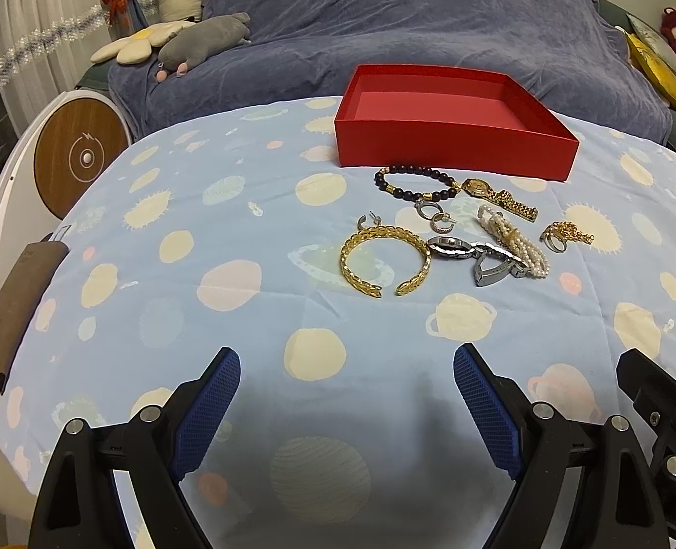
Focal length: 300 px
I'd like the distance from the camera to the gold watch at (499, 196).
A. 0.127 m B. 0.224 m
B.
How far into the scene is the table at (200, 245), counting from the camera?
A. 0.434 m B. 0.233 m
B.
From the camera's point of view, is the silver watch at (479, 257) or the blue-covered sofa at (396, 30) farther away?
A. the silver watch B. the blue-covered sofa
B.
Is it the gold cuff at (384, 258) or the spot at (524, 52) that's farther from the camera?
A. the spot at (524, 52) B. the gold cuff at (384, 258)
A.
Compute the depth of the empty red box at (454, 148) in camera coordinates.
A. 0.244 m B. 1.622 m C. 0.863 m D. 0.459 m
A.
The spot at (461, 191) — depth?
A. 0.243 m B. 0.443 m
A.
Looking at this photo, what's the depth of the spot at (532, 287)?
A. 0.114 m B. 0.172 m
B.
